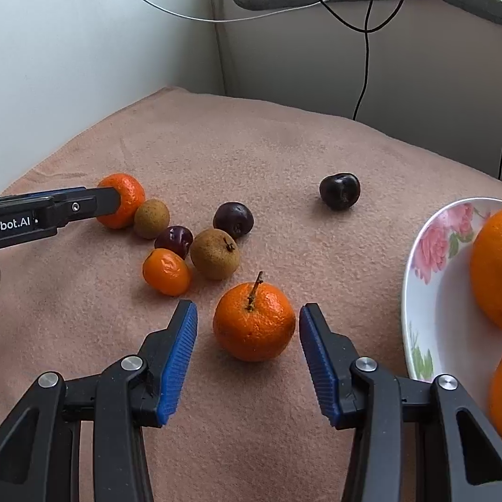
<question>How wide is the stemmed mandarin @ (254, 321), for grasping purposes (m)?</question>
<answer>0.037 meters.</answer>
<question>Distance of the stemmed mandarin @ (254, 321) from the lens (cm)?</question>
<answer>11.6 centimeters.</answer>
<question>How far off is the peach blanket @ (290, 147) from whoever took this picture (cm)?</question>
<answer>24.5 centimeters.</answer>
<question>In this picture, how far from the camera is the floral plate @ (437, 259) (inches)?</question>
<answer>5.1 inches.</answer>
